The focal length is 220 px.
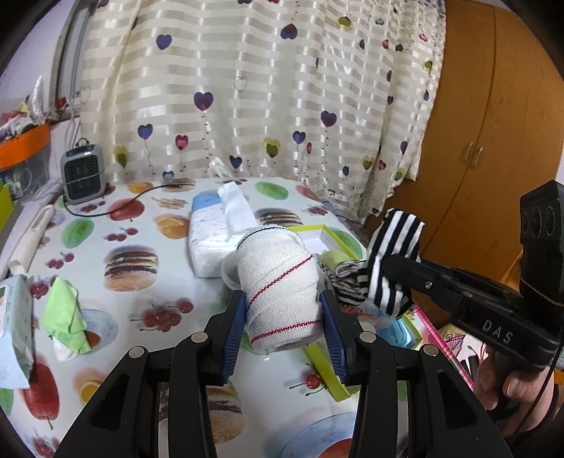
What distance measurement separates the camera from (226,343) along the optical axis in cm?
7.5

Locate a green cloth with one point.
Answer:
(65,310)

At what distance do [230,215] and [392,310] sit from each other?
233 millimetres

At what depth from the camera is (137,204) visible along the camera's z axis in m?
0.399

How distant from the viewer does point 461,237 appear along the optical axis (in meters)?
0.695

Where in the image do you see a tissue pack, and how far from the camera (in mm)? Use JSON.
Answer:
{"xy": [215, 236], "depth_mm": 268}

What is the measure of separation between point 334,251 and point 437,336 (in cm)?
24.9

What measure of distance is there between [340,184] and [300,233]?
2.017ft

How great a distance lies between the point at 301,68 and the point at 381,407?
29.55 inches

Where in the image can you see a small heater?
[82, 178]

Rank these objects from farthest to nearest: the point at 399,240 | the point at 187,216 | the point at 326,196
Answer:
the point at 326,196, the point at 187,216, the point at 399,240

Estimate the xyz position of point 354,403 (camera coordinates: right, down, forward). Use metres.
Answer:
(0.084, 0.189, 0.187)

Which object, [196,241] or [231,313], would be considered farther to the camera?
[196,241]

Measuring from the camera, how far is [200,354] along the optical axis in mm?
69

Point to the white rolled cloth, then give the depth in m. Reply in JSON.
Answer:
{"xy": [279, 282], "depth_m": 0.110}

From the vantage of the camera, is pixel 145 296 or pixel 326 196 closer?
pixel 145 296

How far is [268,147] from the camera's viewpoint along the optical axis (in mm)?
712

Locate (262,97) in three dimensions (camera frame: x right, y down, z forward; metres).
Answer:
(-0.060, -0.444, 0.574)

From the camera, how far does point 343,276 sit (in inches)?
10.27

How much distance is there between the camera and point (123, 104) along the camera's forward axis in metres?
0.393

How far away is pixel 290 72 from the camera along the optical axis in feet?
1.742

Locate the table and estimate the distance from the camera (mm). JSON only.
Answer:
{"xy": [141, 225], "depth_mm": 349}
